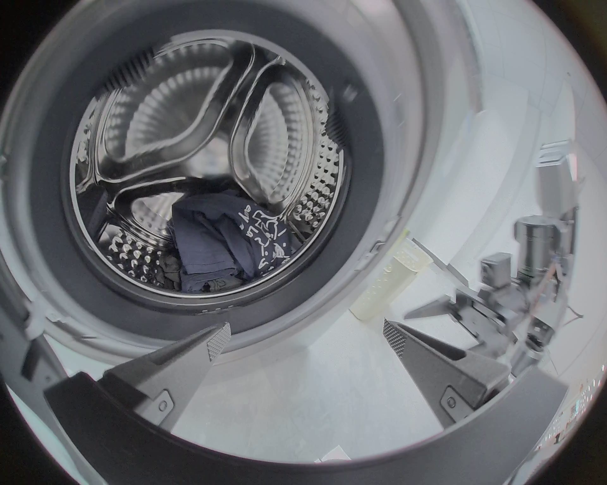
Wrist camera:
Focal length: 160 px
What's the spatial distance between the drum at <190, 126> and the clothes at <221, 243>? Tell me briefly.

It's about 22.1 cm.

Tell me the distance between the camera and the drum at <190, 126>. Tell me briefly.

Somewhere near 21.6 cm.

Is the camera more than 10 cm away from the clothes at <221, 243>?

Yes.

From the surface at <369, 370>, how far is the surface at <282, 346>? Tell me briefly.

Looks like 43.5 cm.

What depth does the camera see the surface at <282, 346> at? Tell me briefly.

31.6 cm or so.

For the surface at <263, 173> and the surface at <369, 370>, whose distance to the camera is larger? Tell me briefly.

That would be the surface at <369, 370>.

